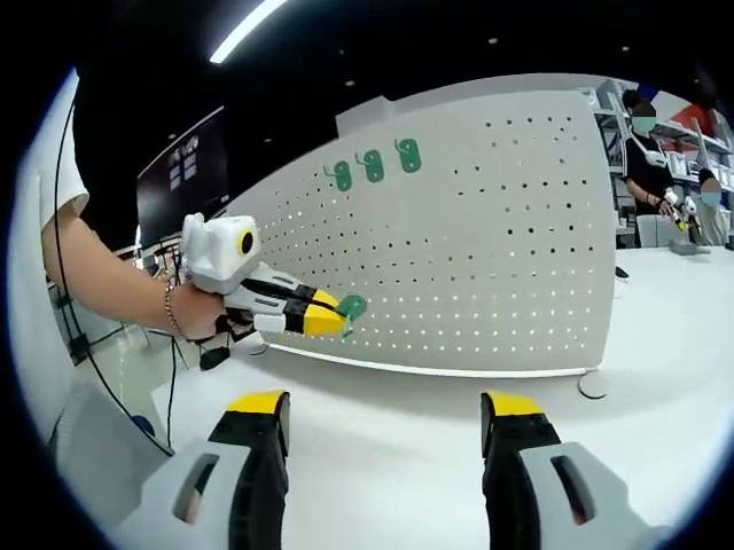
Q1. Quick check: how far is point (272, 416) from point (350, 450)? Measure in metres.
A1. About 0.218 metres, straight-line.

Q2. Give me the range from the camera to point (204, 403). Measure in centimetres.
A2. Approximately 33.5 centimetres.

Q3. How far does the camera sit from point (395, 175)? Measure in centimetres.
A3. Depth: 29.0 centimetres.

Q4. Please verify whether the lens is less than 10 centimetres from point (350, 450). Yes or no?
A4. no

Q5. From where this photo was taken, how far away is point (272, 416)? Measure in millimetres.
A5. It's 75 millimetres away.

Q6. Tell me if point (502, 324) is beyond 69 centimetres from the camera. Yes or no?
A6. no

